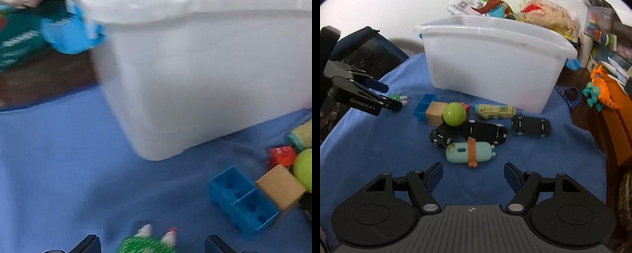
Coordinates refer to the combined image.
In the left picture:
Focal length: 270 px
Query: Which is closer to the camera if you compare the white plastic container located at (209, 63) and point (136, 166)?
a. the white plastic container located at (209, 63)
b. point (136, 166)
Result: a
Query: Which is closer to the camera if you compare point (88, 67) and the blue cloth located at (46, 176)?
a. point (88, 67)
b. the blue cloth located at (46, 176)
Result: b
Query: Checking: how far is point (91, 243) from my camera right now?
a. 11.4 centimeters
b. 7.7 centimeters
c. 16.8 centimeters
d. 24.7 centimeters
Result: a
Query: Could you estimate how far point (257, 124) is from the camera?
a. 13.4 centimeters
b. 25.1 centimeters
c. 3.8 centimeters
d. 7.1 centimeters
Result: b
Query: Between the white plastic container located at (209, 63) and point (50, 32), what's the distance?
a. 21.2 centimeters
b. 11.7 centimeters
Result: b
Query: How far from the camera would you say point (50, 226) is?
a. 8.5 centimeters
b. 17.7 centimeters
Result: b
